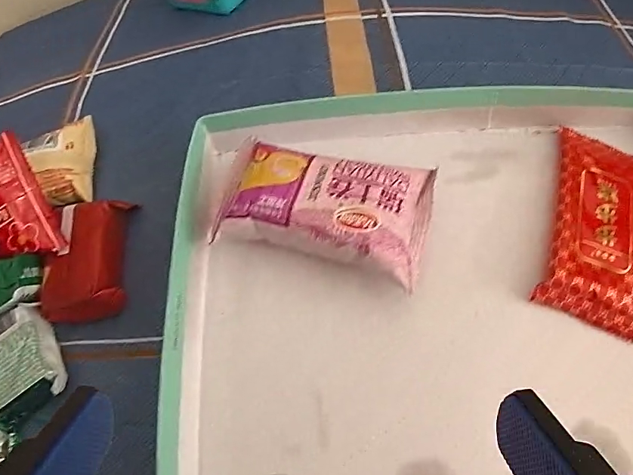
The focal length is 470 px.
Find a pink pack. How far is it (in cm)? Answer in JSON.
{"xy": [349, 211], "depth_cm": 19.8}
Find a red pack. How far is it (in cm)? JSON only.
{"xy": [596, 258], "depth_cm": 19.0}
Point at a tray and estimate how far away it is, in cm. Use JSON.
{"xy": [328, 405], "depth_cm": 19.5}
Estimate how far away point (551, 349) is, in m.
0.188
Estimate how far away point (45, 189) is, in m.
0.257
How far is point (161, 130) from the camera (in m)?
0.286
